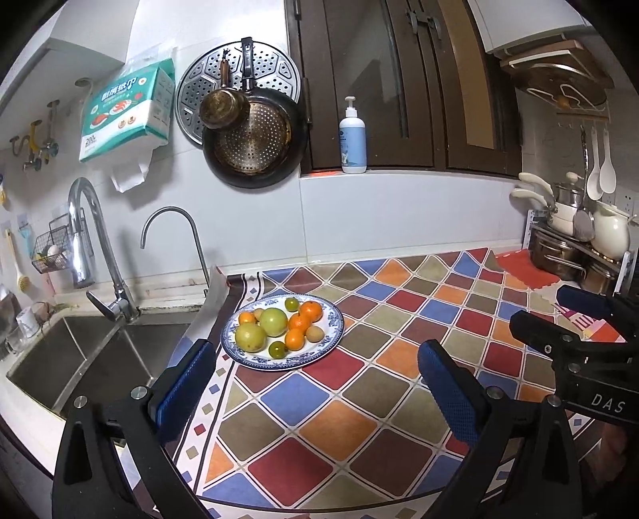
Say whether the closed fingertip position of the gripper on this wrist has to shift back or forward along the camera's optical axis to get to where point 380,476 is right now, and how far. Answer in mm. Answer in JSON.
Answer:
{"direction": "forward", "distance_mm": 47}

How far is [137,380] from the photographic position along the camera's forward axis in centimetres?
32.9

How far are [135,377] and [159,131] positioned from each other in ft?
1.596

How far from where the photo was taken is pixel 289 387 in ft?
1.009

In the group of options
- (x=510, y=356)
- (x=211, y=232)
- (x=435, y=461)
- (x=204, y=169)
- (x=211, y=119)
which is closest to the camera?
(x=435, y=461)

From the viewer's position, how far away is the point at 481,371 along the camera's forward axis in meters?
0.279

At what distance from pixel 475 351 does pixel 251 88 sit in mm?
640

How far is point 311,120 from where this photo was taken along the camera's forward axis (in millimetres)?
513

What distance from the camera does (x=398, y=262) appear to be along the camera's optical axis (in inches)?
22.38

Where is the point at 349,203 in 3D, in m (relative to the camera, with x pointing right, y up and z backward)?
(0.074, 0.156, -0.540)

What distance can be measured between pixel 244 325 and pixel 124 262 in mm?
489

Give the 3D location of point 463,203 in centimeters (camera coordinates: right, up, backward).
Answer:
(39.4, 18.2, -55.4)

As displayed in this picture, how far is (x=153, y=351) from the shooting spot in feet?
1.333

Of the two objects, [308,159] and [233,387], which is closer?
[233,387]

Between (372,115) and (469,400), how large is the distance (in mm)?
647

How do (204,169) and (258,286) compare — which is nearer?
(204,169)

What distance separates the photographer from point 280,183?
0.510 meters

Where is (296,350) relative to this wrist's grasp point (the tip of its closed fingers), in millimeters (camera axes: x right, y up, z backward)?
(-31, -89, -238)

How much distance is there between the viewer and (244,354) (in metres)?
0.359

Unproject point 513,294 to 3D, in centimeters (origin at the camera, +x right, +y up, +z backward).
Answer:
(46.1, -5.3, -43.6)

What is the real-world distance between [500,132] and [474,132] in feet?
0.419

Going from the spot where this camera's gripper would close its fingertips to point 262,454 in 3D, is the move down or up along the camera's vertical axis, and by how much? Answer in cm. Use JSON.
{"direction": "down", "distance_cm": 16.8}

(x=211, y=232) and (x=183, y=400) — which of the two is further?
(x=211, y=232)

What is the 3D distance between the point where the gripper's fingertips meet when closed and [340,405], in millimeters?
197

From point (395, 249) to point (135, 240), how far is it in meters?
0.691

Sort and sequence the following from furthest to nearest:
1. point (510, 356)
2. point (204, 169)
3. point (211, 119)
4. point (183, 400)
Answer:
1. point (204, 169)
2. point (211, 119)
3. point (510, 356)
4. point (183, 400)

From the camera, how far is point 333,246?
1.909 ft
